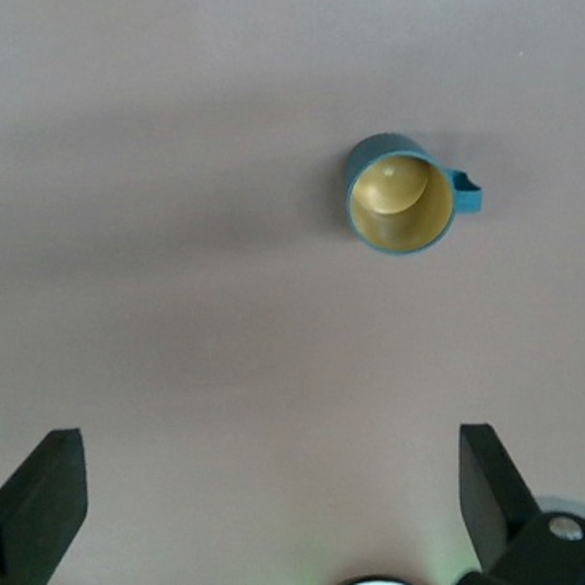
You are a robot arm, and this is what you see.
Tell me the distance from the viewpoint to the cup at pixel (406, 199).
~562mm.
Tell me whether the cup at pixel (406, 199) is above or below the gripper axis in the wrist view, and how far.
19mm up.
Sideways move to line up with the cup at pixel (406, 199), please.
96mm right.
